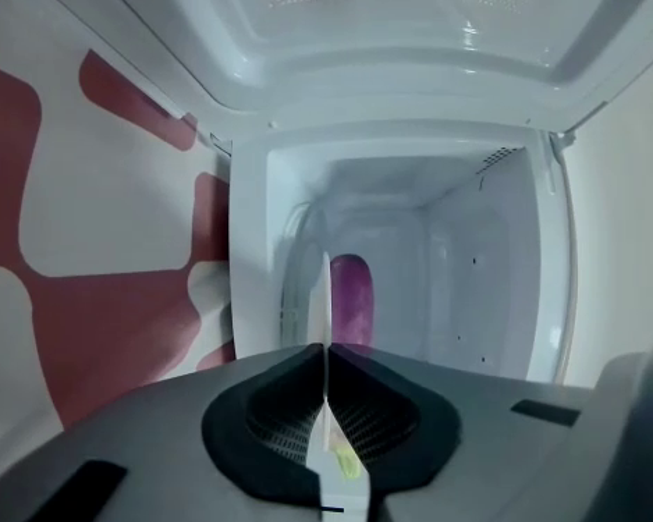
Of point (145, 348) and point (415, 302), the more remote from the camera is point (415, 302).
Of point (254, 274) and point (380, 261), the more remote from the camera is point (380, 261).
Of point (362, 109) and point (339, 135), the more remote from the camera is point (339, 135).
The segment joining point (380, 261) and point (362, 109) has a length of 297 mm.
The camera is separated from point (423, 244) by 352 mm.
